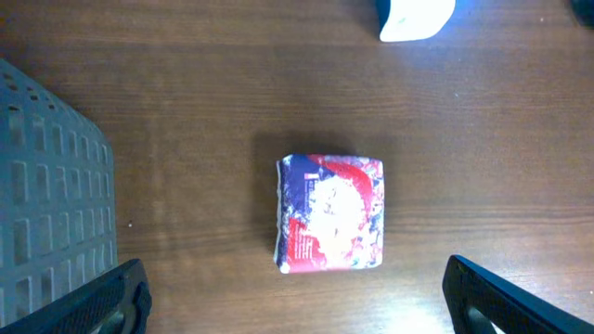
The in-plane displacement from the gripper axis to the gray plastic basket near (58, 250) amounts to 18.3 cm left and 8.6 cm down.
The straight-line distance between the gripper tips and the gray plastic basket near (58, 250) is 22.8 cm.
